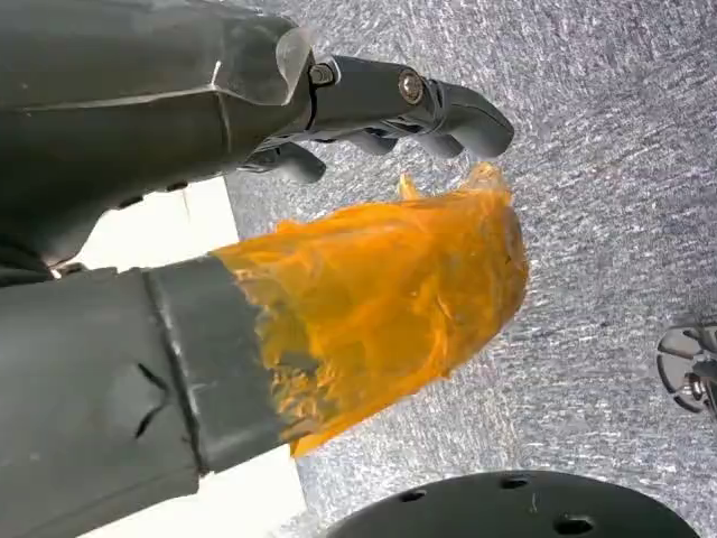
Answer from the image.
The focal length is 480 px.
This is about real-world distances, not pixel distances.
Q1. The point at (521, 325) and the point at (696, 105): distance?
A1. about 0.325 m

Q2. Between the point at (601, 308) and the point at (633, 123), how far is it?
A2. about 0.209 m

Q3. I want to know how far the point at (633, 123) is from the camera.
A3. about 0.483 m

